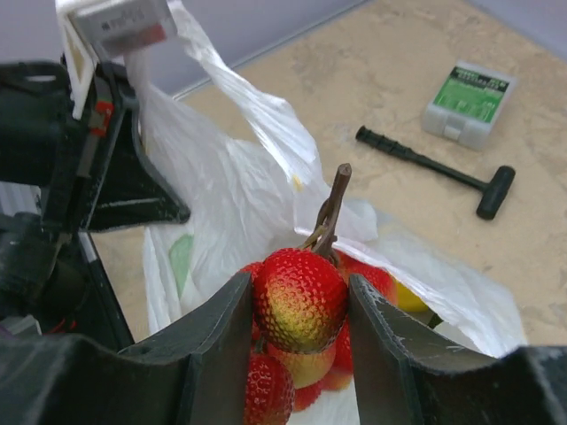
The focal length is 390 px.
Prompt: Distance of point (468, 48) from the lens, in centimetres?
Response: 59.0 centimetres

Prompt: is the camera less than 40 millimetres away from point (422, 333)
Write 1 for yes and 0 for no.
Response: 0

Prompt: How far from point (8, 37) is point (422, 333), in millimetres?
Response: 623 millimetres

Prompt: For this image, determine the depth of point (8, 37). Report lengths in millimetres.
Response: 510 millimetres

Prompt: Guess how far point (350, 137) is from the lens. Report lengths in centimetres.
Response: 53.6 centimetres

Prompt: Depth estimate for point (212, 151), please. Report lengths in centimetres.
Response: 27.6 centimetres

